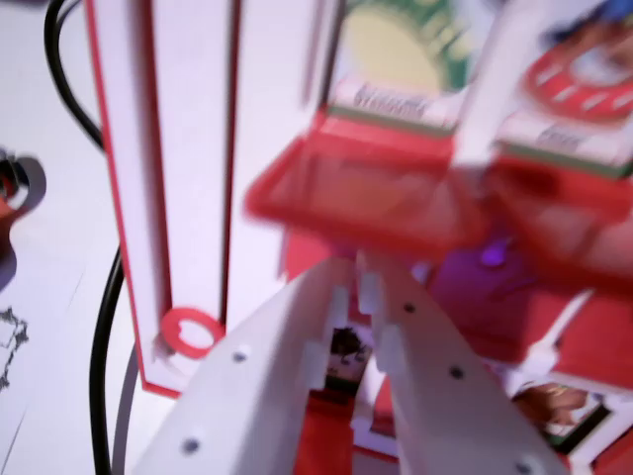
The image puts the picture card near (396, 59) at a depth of 6 centimetres.
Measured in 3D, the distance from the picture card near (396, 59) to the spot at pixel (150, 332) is 9 centimetres.
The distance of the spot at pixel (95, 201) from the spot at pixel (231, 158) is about 10 centimetres.
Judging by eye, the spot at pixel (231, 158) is 7 centimetres from the camera.
